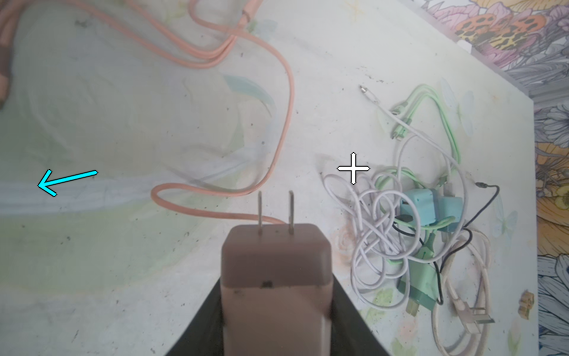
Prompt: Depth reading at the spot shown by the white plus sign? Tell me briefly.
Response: Roughly 240mm from the viewpoint.

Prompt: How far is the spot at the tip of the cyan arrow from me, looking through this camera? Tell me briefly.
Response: About 130mm.

